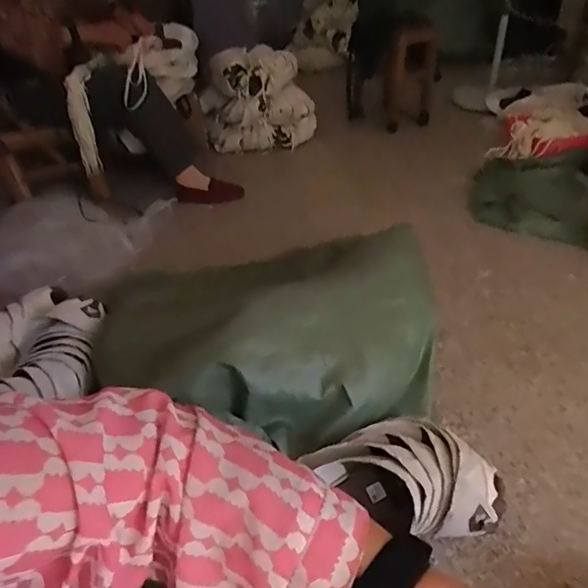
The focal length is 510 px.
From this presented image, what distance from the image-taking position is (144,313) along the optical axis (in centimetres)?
102.5

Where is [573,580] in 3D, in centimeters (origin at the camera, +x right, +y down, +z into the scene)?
(41.9, 42.9, 75.8)

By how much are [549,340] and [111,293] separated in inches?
41.72

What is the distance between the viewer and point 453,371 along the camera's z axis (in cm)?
112.1

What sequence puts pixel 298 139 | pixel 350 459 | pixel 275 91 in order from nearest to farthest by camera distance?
1. pixel 350 459
2. pixel 275 91
3. pixel 298 139

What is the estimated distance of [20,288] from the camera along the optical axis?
1.333 m

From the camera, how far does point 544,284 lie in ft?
4.357

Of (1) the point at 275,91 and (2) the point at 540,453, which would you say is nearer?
(2) the point at 540,453

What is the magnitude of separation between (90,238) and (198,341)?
526mm

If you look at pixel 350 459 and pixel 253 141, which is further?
pixel 253 141

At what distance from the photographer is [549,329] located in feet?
3.907

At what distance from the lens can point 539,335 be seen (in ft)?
3.845

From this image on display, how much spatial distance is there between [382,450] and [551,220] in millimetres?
1037

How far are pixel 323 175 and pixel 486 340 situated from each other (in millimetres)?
821

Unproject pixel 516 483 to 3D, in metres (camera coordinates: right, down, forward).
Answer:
(0.384, 0.327, 0.875)

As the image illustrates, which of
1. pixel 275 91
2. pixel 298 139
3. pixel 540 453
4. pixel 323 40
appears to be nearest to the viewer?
pixel 540 453

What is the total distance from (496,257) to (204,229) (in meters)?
0.812

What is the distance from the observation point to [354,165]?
5.786 ft

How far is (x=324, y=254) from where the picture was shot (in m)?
1.165

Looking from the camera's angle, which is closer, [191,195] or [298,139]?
[191,195]

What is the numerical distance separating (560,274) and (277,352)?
0.891 meters

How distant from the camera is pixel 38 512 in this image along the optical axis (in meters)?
0.211

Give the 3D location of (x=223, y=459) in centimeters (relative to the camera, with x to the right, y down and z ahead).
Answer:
(-3.7, 8.7, 26.7)
